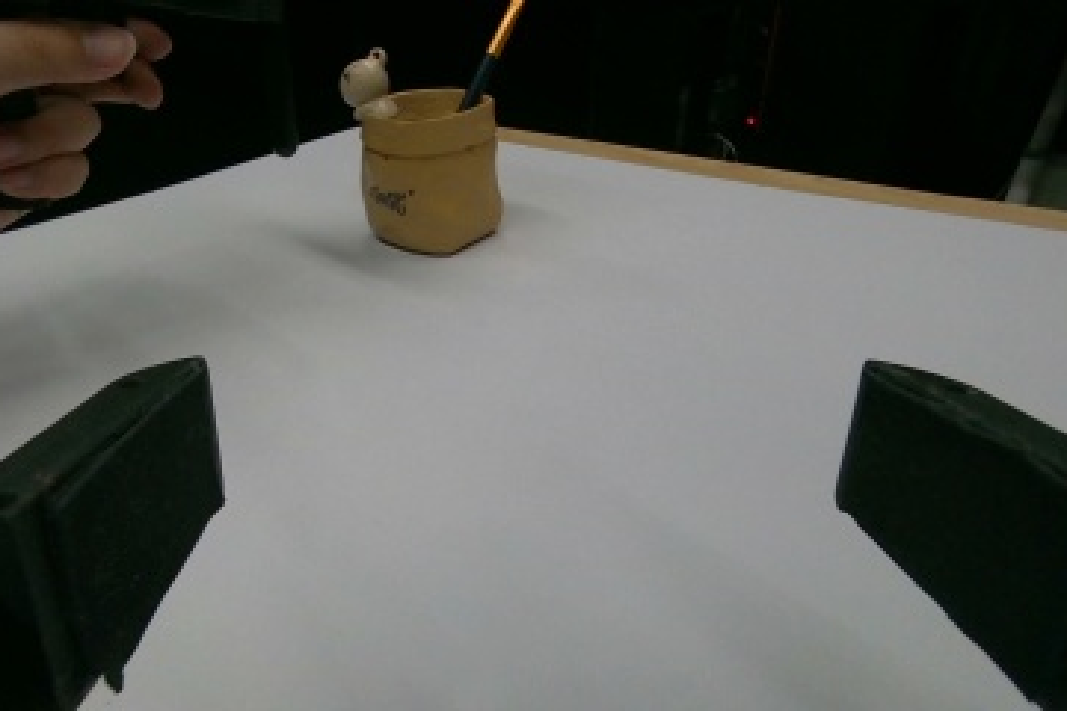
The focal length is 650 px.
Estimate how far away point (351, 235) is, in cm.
40.4
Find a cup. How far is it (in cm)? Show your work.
Position in the image: (431, 146)
Edges: (363, 171), (496, 171)
Size in the image = 496 - 363 = 133 px
Real size ≈ 7.5 cm
Distance = focal length * real size / size in the image = 650 * 7.5 / 133 = 36.7 cm
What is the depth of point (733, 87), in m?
1.770
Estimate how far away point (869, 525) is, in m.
0.088
